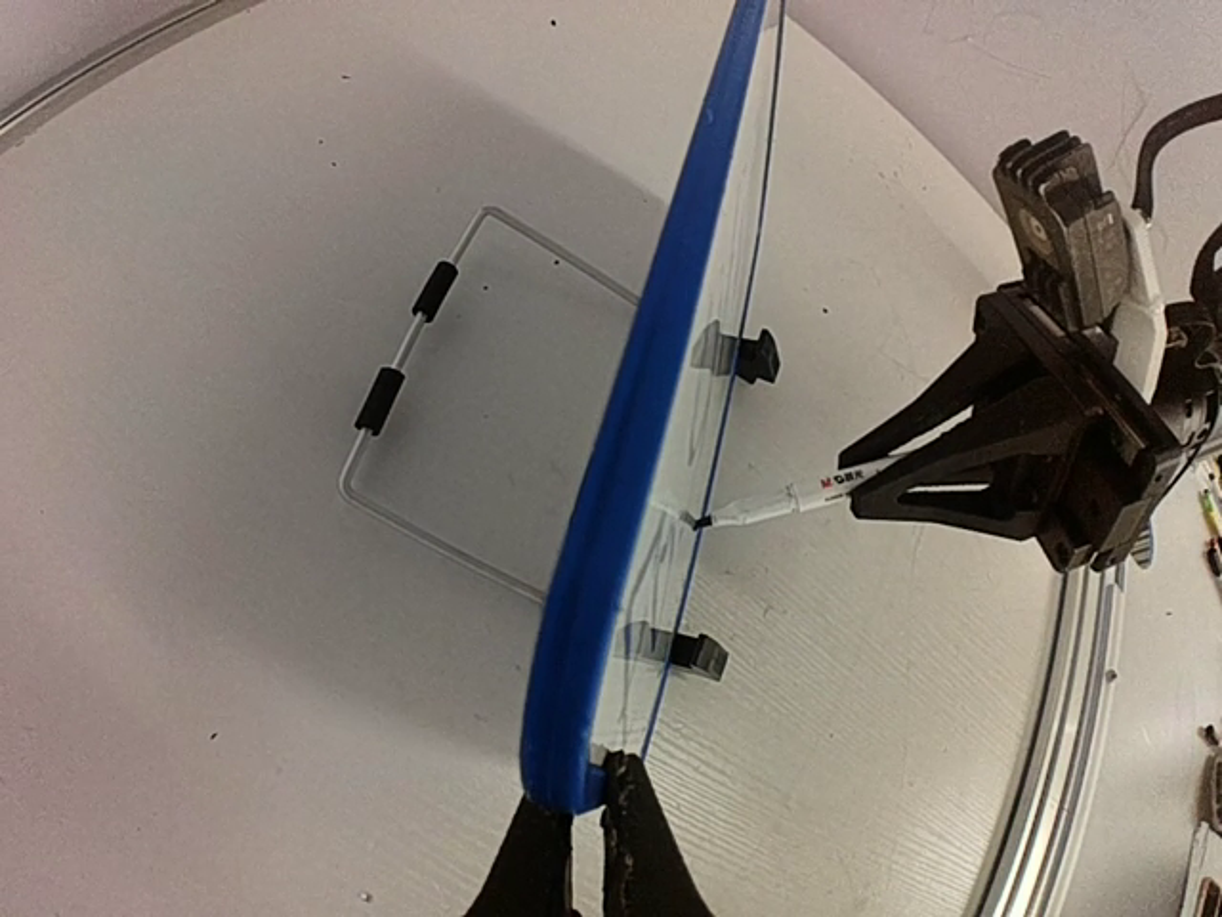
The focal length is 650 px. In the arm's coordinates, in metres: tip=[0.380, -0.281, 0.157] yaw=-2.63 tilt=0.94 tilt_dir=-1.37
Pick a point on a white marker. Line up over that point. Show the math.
White marker: pixel (804, 495)
Spot straight below the gripper: (442, 742)
Error right in the picture: about 0.099 m
Error up in the picture: about 0.080 m
Picture right, in the arm's axes = (cos(yaw), sin(yaw)) = (cos(-2.63), sin(-2.63)) = (-0.872, -0.490)
Picture up, in the arm's axes = (-sin(yaw), cos(yaw)) = (0.490, -0.872)
Move = error right * picture right + error up * picture up = 0.099 * (-0.872, -0.490) + 0.080 * (0.490, -0.872) = (-0.047, -0.118) m
Target = tip + move = (0.380, -0.281) + (-0.047, -0.118) = (0.333, -0.399) m
Distance to move = sqrt((-0.047)^2 + (-0.118)^2) = 0.127 m
Already lined up (within 0.02 m)? 0.127 >= 0.02, so no
